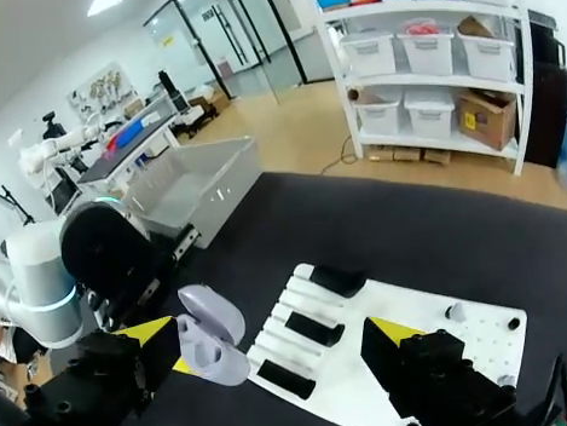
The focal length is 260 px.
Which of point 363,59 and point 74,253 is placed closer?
point 74,253

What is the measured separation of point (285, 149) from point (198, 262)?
187.6 centimetres

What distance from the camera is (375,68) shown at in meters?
1.184

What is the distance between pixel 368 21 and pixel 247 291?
1855 mm

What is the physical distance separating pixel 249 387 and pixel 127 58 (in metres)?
5.042

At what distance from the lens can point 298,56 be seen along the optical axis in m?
3.127

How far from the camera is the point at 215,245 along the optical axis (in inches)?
16.91

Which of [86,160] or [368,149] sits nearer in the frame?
[368,149]

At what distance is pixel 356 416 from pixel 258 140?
251.3 centimetres

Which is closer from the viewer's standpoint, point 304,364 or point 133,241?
point 133,241

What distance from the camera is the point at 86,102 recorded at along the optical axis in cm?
297.3

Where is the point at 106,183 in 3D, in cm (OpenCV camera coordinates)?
(-105.3, -19.8, 126.5)

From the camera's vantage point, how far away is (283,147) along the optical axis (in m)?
2.223

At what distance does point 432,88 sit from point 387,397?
1724 millimetres

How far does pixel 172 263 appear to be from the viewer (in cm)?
19.4

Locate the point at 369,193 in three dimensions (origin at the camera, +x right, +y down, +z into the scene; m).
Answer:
(0.134, -0.033, 0.386)

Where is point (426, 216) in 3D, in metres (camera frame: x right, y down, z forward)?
(0.197, 0.001, 0.315)

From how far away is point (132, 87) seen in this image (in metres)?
3.550

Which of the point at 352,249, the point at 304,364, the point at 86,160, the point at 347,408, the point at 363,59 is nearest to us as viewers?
the point at 347,408

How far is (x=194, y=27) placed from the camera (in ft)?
10.614

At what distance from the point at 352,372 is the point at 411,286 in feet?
0.385

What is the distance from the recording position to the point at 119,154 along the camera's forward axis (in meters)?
1.528

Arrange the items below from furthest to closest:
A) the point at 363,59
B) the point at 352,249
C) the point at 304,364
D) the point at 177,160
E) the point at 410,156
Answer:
1. the point at 410,156
2. the point at 363,59
3. the point at 177,160
4. the point at 352,249
5. the point at 304,364
